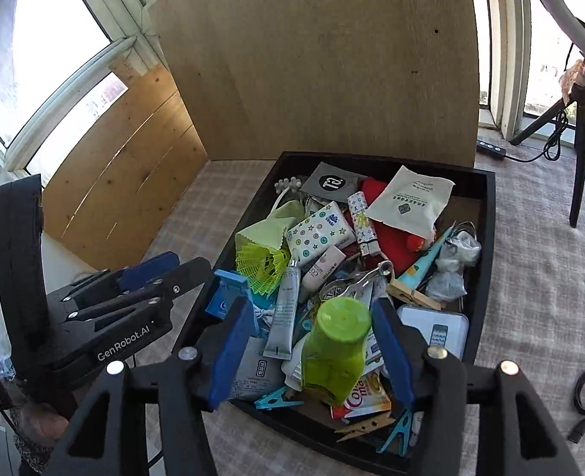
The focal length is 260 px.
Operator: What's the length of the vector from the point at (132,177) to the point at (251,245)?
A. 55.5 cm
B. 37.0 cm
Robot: B
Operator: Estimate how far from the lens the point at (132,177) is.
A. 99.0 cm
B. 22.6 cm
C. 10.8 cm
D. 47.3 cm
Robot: D
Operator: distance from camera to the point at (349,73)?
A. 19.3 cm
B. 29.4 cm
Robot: B
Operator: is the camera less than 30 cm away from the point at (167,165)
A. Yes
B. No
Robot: B
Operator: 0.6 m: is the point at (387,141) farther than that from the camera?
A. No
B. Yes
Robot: A
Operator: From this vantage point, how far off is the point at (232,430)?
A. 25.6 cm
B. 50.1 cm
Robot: A
